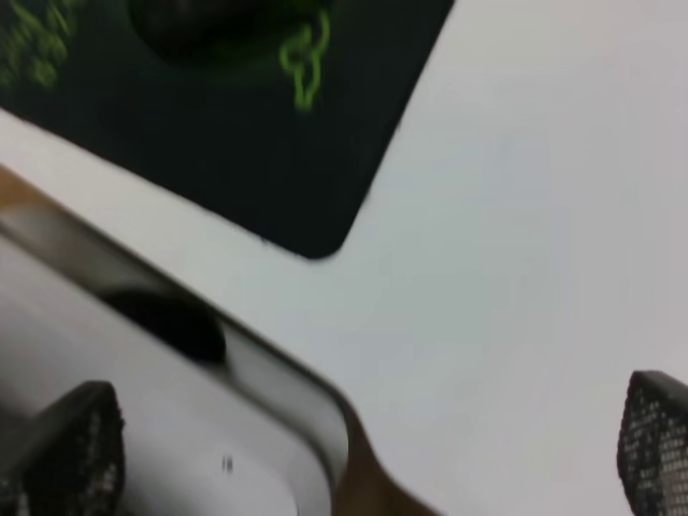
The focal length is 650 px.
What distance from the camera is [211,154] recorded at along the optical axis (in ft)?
1.169

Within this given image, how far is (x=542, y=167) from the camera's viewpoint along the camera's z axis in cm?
34.5

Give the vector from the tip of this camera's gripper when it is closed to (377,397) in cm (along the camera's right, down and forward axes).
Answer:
(1.4, 4.5, 23.4)

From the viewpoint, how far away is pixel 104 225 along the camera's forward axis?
36.3 centimetres

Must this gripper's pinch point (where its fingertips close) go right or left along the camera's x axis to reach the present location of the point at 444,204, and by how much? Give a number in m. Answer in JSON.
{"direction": "right", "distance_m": 0.050}

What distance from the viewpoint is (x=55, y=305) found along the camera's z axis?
366 millimetres

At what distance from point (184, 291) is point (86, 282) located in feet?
0.180

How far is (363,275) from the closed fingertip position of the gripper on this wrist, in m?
0.234

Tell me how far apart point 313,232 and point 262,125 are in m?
0.064

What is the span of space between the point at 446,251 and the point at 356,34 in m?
0.124

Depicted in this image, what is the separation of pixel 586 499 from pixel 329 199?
0.686 ft

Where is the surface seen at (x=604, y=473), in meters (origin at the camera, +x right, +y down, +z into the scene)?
(0.136, 0.113, 0.348)

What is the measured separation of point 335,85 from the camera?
0.350 m

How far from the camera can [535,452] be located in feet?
1.148

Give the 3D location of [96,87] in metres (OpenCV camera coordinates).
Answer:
(-0.136, -0.093, 0.359)

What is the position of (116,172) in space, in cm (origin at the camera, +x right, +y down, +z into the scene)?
(-12.6, -4.7, 36.1)

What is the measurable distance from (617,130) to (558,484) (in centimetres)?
18.8

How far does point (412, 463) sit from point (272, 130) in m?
0.195

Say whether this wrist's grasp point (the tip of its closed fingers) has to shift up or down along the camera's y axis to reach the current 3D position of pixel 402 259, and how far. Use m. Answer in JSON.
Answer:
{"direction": "up", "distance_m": 0.029}

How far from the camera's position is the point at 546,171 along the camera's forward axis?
345mm

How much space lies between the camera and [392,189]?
351 millimetres

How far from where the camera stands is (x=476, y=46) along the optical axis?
34.4cm
